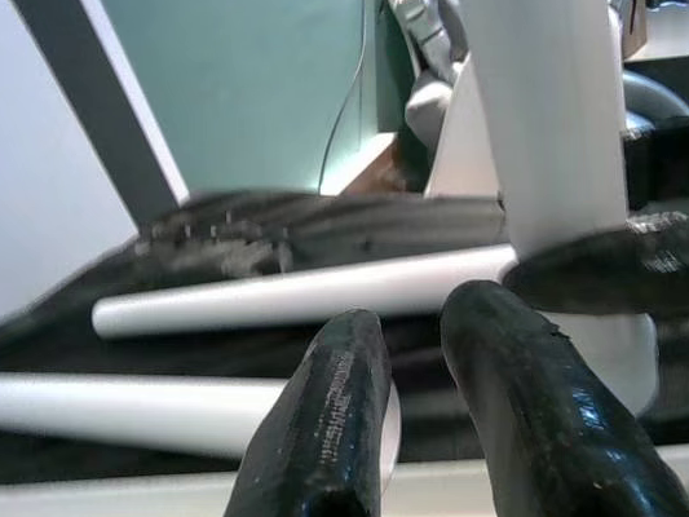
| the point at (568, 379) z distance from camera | 2.5 inches |
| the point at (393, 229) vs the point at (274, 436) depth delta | 12.7 inches |
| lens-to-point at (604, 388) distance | 2.5 inches |
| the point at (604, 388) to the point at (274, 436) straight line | 1.6 inches |
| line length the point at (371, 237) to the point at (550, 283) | 9.4 inches |
